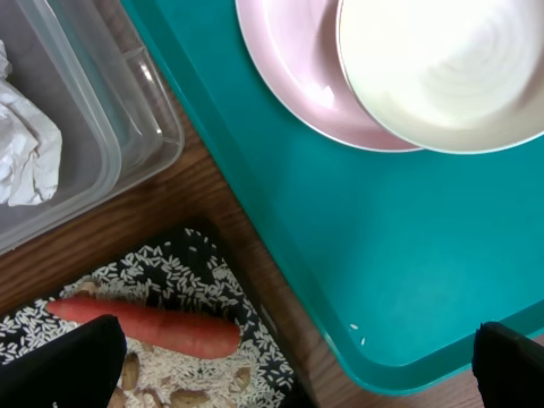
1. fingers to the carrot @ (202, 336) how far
around 17.3cm
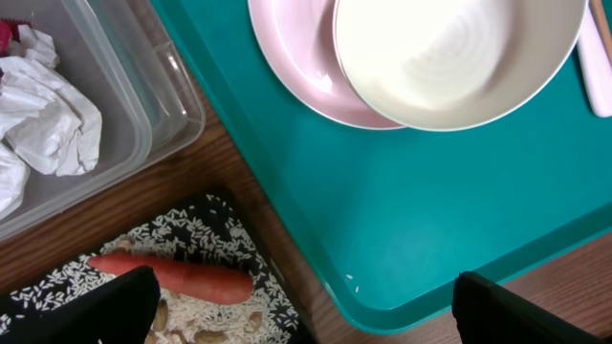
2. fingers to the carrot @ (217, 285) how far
around 17.7cm
